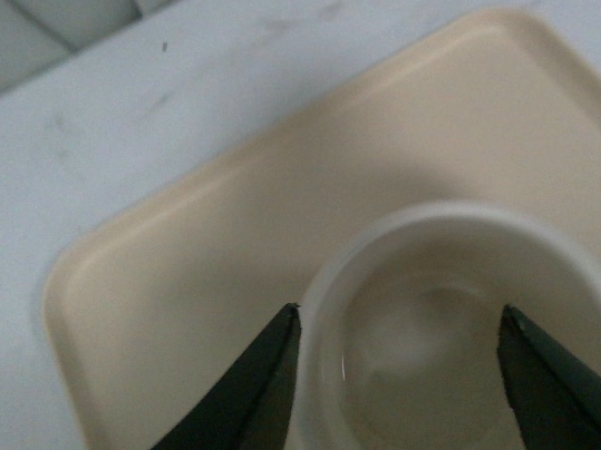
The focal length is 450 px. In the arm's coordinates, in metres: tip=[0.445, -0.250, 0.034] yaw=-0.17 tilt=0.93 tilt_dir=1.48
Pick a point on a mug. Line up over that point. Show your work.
Mug: pixel (440, 375)
Going straight down, the gripper lands at: (388, 353)
Gap right in the picture ≈ 0.022 m
Gap up in the picture ≈ -0.008 m
Picture right, in the arm's axes = (cos(yaw), sin(yaw)) = (cos(-0.17), sin(-0.17)) = (0.986, -0.169)
Picture up, in the arm's axes = (-sin(yaw), cos(yaw)) = (0.169, 0.986)
Move = gap right × picture right + gap up × picture up = 0.022 × (0.986, -0.169) + (-0.008) × (0.169, 0.986) = (0.020, -0.012) m
New position = tip + move = (0.445, -0.250) + (0.020, -0.012) = (0.465, -0.262) m
Length of the move = √(0.020² + (-0.012)²) = 0.023 m
Lined up already (within 0.02 m)? 0.023 ≥ 0.02, so no
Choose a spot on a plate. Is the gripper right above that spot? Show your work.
Plate: pixel (204, 231)
Going straight down, the gripper lands at: (388, 353)
Gap right in the picture ≈ -0.093 m
Gap up in the picture ≈ 0.060 m
Picture right, in the arm's axes = (cos(yaw), sin(yaw)) = (cos(-0.17), sin(-0.17)) = (0.986, -0.169)
Picture up, in the arm's axes = (-sin(yaw), cos(yaw)) = (0.169, 0.986)
Move = gap right × picture right + gap up × picture up = -0.093 × (0.986, -0.169) + 0.060 × (0.169, 0.986) = (-0.082, 0.075) m
New position = tip + move = (0.445, -0.250) + (-0.082, 0.075) = (0.363, -0.175) m
Length of the move = √((-0.082)² + 0.075²) = 0.111 m
Lined up (within 0.02 m)? 0.111 ≥ 0.02, so no
